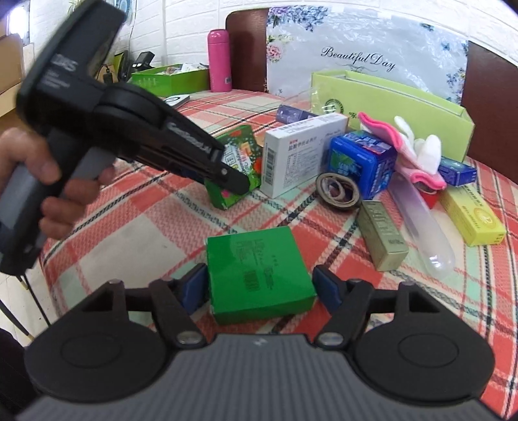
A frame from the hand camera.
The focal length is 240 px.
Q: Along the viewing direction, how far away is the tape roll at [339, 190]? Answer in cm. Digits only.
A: 21.8
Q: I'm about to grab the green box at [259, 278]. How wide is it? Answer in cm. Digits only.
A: 5.2
